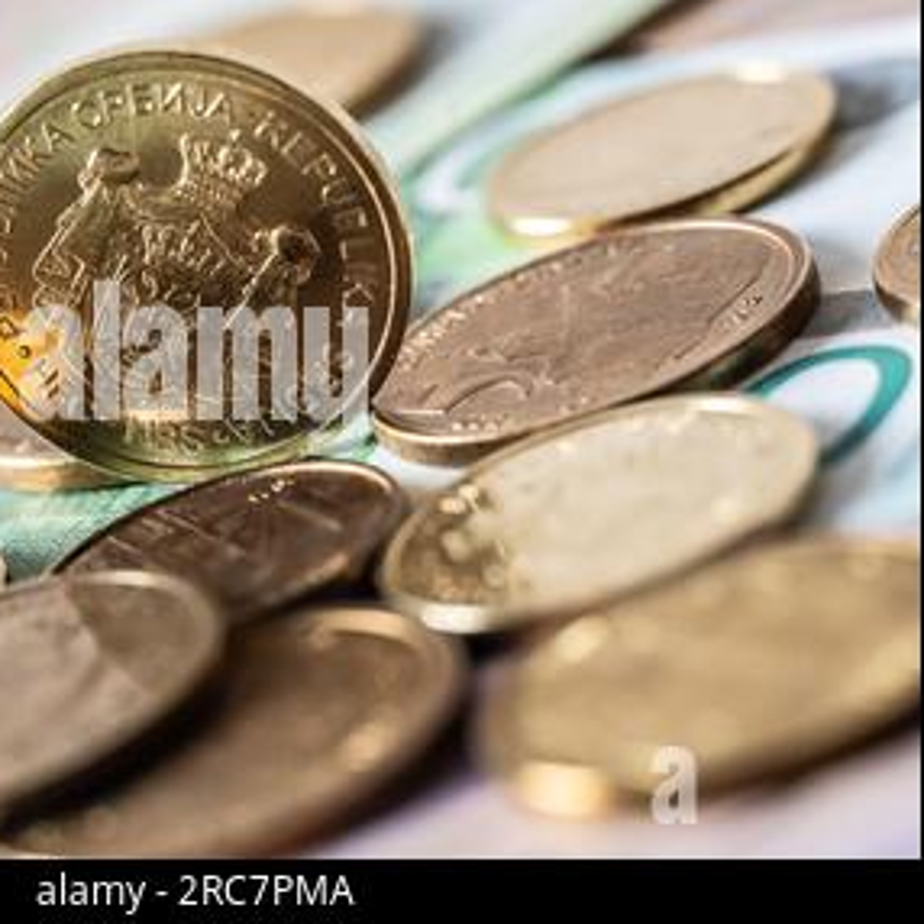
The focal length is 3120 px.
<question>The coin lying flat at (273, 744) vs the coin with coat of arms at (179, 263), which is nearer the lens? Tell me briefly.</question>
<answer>The coin lying flat.</answer>
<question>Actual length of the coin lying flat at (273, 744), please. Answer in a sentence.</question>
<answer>It comes to about 2.0 centimetres.</answer>
